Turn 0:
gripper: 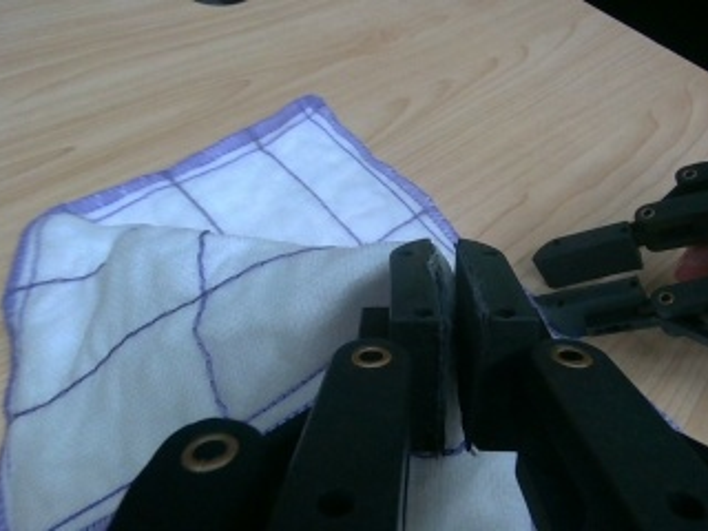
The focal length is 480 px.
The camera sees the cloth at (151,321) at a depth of 18.4 centimeters.
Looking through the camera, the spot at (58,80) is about 27.2 centimeters away.
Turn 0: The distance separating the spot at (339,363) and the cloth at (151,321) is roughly 13.4 centimeters.
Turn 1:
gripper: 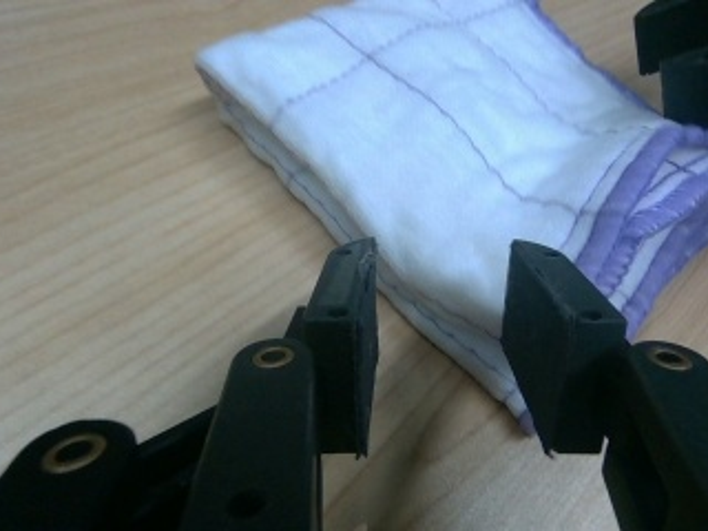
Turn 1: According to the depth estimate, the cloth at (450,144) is 13.3 centimeters from the camera.
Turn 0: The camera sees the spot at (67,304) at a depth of 19.4 centimeters.
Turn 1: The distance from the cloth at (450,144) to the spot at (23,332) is 11.6 centimeters.
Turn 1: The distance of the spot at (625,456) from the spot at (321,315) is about 4.8 centimeters.
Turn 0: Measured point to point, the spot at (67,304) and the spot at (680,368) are 24.9 centimeters apart.
